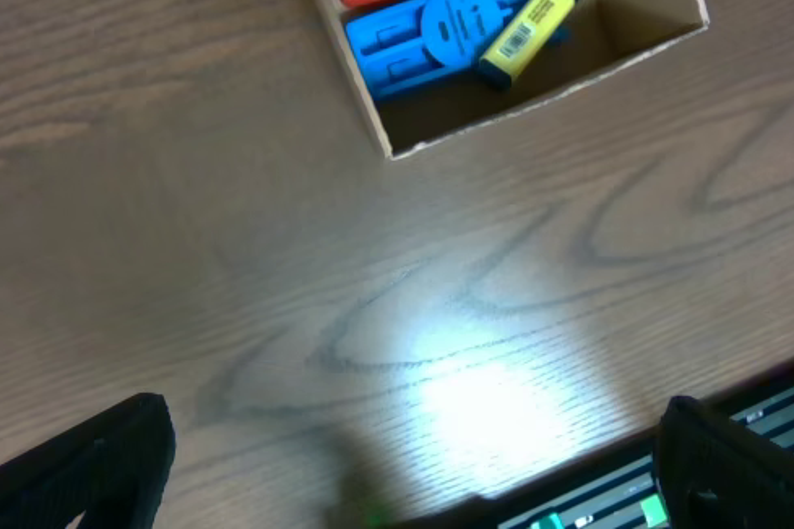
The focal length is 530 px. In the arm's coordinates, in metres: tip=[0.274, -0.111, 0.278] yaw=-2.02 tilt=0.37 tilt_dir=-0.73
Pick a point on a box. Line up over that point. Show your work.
Box: pixel (638, 12)
Where the gripper would land: (366, 242)
Offset right in the image ≈ 0.172 m
Offset up in the image ≈ 0.153 m
Image right, in the arm's axes = (cos(yaw), sin(yaw)) = (cos(-2.02), sin(-2.02)) = (-0.434, -0.901)
Image up, in the arm's axes = (-sin(yaw), cos(yaw)) = (0.901, -0.434)
Move = offset right · image right + offset up · image up = 0.172 · (-0.434, -0.901) + 0.153 · (0.901, -0.434) = (0.063, -0.221) m
Goal = tip + move = (0.274, -0.111) + (0.063, -0.221) = (0.337, -0.332) m
Distance to move = √(0.063² + (-0.221)²) = 0.230 m
Lined up before moving (within 0.02 m)? 0.230 ≥ 0.02, so no
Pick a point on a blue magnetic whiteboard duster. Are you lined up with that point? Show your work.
Blue magnetic whiteboard duster: pixel (418, 41)
Where the gripper would land: (366, 242)
Offset right in the image ≈ 0.032 m
Offset up in the image ≈ 0.134 m
Image right, in the arm's axes = (cos(yaw), sin(yaw)) = (cos(-2.02), sin(-2.02)) = (-0.434, -0.901)
Image up, in the arm's axes = (-sin(yaw), cos(yaw)) = (0.901, -0.434)
Move = offset right · image right + offset up · image up = 0.032 · (-0.434, -0.901) + 0.134 · (0.901, -0.434) = (0.107, -0.087) m
Goal = tip + move = (0.274, -0.111) + (0.107, -0.087) = (0.381, -0.198) m
Distance to move = √(0.107² + (-0.087)²) = 0.138 m
Lined up (within 0.02 m)? 0.138 ≥ 0.02, so no
